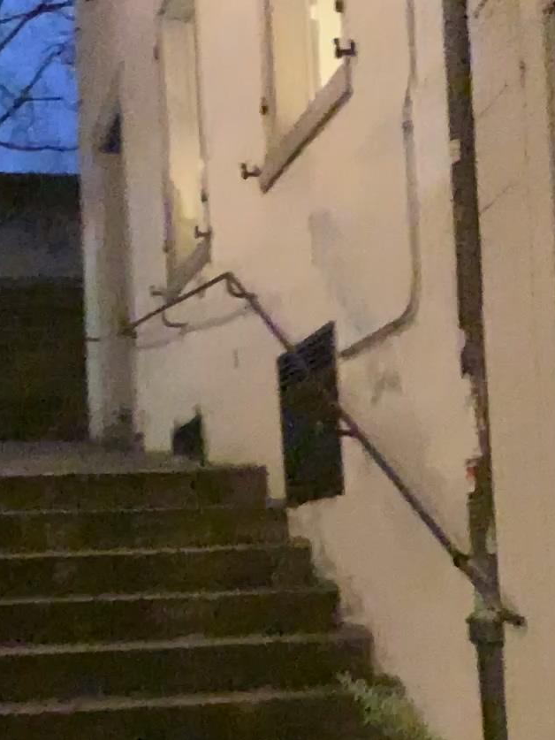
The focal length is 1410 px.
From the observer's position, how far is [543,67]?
3222mm

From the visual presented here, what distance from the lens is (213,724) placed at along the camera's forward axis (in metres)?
4.32

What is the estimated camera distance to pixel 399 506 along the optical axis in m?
4.28

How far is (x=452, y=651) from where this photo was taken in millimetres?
3849

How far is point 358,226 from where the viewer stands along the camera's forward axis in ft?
15.6

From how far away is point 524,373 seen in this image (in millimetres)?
3179

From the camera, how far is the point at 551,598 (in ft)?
9.98

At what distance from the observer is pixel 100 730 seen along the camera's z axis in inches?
169
